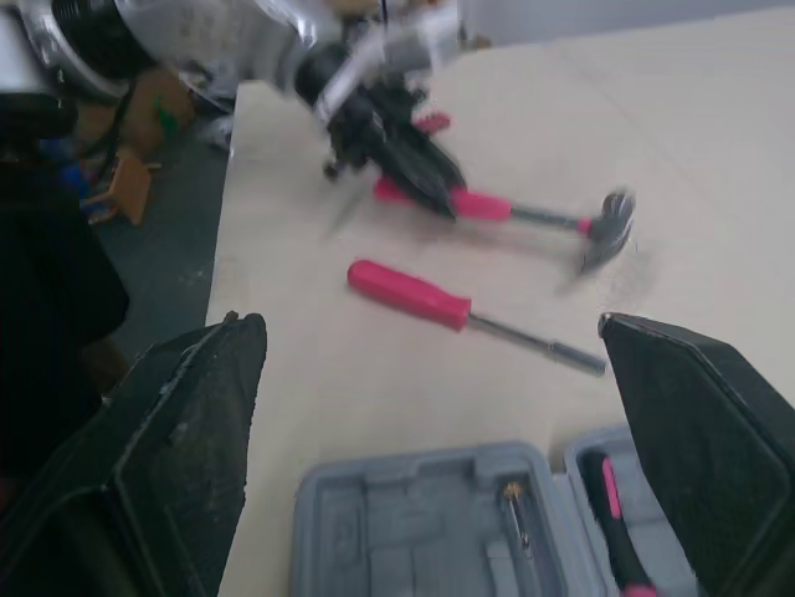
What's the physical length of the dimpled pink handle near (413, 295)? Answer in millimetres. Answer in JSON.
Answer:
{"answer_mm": 85}
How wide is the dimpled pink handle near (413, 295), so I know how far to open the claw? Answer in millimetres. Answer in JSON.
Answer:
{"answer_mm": 22}
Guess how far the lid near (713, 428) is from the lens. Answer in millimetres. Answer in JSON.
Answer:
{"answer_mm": 66}
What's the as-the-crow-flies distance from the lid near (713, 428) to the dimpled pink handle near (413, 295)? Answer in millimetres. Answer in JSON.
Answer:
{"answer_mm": 248}
